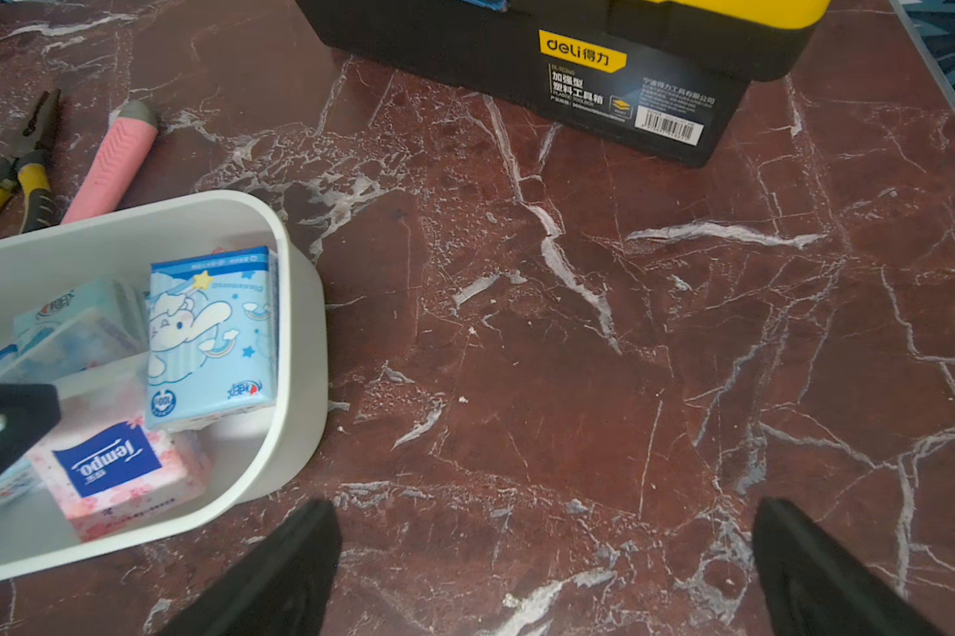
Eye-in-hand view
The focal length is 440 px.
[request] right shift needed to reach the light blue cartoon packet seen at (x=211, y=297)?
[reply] no
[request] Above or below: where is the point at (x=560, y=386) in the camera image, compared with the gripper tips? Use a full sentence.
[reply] The point at (x=560, y=386) appears above the gripper tips in the camera image.
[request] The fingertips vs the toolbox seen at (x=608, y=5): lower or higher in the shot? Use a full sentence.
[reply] In the shot, the fingertips appear lower than the toolbox seen at (x=608, y=5).
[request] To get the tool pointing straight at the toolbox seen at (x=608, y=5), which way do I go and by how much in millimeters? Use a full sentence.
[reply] The sideways and vertical offset from the gripper's axis to the toolbox seen at (x=608, y=5) is 29mm right and 99mm up.
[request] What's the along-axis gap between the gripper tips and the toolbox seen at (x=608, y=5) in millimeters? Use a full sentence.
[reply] The forward distance from the fingertips along the gripper's pointing direction to the toolbox seen at (x=608, y=5) is 180mm.
